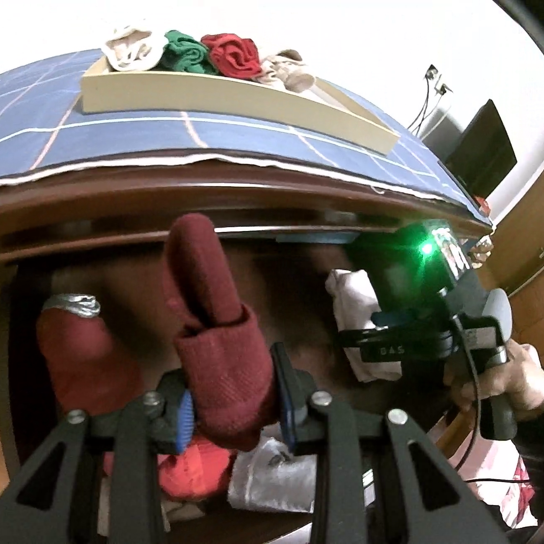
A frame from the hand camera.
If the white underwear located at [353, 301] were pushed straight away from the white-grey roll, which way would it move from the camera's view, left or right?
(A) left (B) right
B
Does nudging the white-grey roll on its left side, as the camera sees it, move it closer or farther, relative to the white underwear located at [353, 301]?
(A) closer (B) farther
A
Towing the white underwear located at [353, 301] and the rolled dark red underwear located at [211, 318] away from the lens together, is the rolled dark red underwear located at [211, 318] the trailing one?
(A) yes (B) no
A
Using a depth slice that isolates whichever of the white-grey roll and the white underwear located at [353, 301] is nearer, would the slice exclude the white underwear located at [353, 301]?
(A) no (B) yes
B
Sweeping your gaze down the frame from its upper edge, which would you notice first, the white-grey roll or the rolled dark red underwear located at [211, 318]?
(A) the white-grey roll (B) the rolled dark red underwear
B
